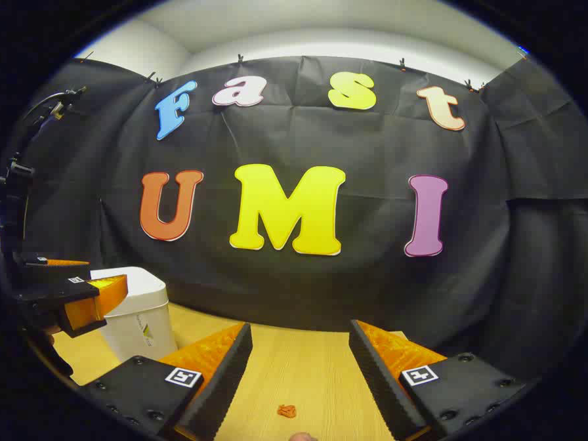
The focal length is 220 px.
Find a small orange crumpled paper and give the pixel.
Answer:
[287, 411]

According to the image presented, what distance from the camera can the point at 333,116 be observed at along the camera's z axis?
2.227 feet

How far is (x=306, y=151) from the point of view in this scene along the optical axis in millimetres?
665

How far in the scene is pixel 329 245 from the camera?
2.029 ft

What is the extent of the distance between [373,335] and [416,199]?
0.61 m

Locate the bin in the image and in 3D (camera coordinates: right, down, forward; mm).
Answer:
(137, 321), at (-315, 218, 279)

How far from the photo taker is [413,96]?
642mm

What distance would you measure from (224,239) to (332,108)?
2.198 ft

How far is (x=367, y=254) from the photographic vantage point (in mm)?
602

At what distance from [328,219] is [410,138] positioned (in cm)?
46.4

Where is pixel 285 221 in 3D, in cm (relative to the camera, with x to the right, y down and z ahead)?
(-2.5, 0.3, 63.9)

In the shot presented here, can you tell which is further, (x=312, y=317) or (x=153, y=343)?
(x=312, y=317)

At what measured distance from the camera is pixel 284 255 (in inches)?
24.96

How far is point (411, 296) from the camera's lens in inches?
23.14

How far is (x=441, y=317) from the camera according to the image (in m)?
0.56

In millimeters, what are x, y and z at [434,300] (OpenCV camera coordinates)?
(497, 314, 570)

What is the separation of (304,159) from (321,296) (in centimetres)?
50.6

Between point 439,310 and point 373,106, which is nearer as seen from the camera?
point 439,310
